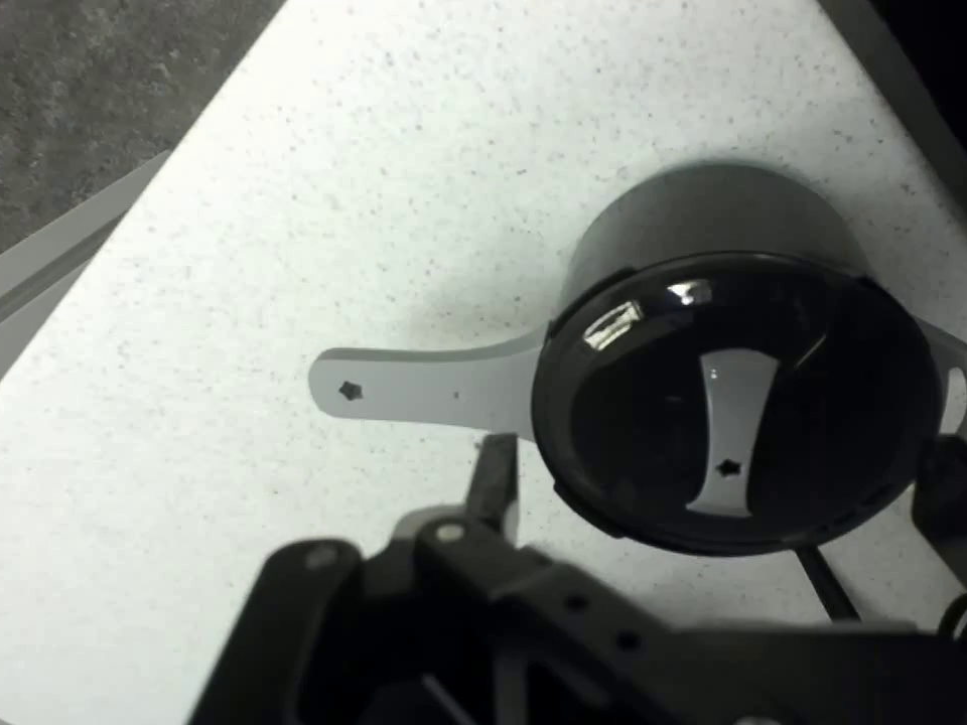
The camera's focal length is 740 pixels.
Q: How far does the camera sit from the flared grey handle? (Unit: cm) Digits only.
A: 19.8
Q: How wide is the round glossy black lid, so I know how far to open the claw? (Unit: cm) Digits only.
A: 11.1
Q: What's the z-distance of the round glossy black lid from the camera? (Unit: cm) Digits only.
A: 20.1
